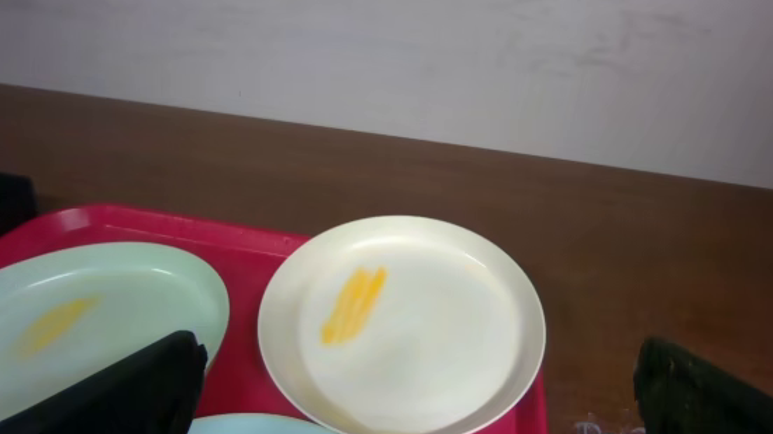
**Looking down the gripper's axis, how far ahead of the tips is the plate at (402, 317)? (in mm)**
181 mm in the pointing direction.

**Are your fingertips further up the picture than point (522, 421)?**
Yes.

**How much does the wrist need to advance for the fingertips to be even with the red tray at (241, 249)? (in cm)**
About 25.4 cm, forward only.

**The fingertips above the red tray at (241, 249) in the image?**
No.

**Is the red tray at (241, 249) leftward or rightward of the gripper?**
Confirmed: left.

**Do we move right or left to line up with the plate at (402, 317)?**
Left, I think.

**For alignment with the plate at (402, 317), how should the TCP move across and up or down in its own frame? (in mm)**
Aligning the claw with the plate at (402, 317) in the gripper's own frame takes 11 mm left and 142 mm down.

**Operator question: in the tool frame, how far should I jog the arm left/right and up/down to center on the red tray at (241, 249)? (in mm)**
It's 149 mm left and 133 mm down in the gripper's frame.

